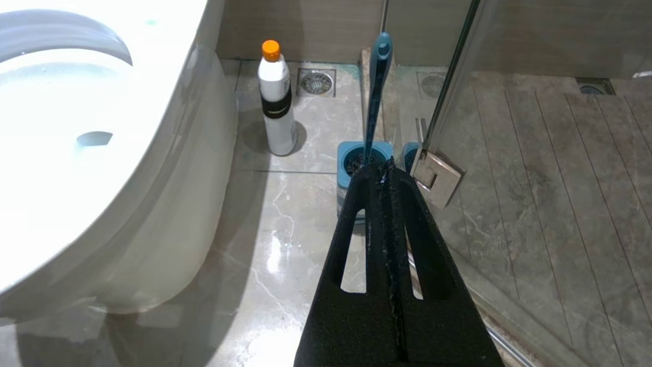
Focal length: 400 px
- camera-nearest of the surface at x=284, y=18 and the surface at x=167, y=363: surface at x=167, y=363
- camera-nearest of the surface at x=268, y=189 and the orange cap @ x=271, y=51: orange cap @ x=271, y=51
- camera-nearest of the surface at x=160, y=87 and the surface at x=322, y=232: surface at x=160, y=87
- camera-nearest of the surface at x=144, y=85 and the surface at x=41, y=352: surface at x=144, y=85
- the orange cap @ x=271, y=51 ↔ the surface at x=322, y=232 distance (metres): 0.344
